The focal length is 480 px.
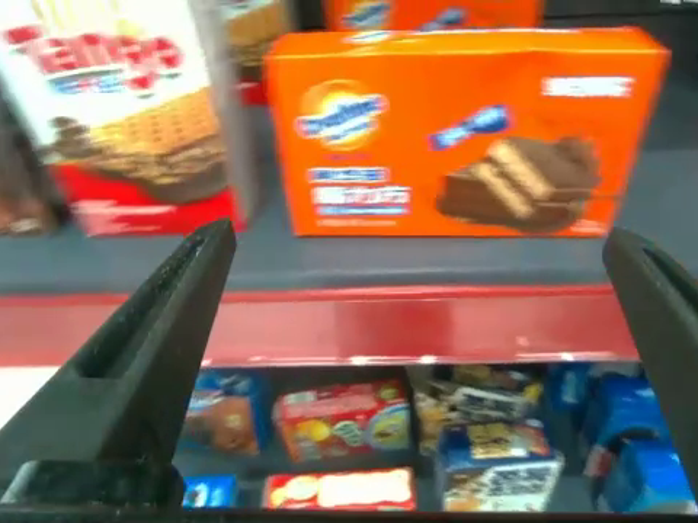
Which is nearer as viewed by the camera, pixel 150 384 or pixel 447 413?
pixel 150 384

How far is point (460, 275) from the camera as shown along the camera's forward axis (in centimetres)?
24.6

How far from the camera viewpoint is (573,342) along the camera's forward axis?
236mm

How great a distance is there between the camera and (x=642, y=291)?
0.103 meters

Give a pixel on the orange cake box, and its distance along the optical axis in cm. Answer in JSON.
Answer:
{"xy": [461, 131], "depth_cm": 22.9}

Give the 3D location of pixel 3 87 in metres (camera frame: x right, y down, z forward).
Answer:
(-0.177, -0.089, 0.254)

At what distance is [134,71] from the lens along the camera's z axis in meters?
0.217

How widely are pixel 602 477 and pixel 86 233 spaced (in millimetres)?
584

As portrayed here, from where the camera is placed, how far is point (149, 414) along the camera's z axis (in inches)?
3.26

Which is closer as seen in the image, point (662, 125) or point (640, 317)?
point (640, 317)

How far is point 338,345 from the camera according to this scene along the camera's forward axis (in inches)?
9.83

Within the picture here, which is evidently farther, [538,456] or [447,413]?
[447,413]

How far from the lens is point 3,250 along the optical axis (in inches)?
11.25

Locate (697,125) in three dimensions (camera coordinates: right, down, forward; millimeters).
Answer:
(277, -108, 357)

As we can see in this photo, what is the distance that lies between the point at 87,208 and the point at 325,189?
5.20 inches

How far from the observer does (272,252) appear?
10.52 inches

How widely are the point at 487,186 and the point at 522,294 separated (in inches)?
2.32

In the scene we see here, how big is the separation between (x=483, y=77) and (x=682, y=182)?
0.182 metres
